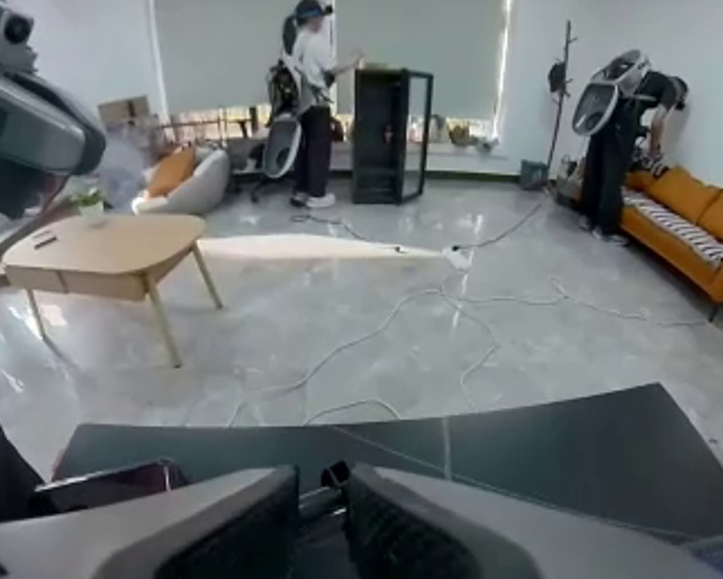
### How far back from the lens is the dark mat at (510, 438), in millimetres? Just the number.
215

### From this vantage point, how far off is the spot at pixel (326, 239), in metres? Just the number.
2.128

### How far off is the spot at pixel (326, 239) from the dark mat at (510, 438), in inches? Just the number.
78.2

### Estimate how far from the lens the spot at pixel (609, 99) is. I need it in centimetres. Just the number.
191.2

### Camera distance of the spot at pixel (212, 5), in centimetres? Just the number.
231.6

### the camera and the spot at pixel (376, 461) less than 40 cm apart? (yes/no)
Yes.

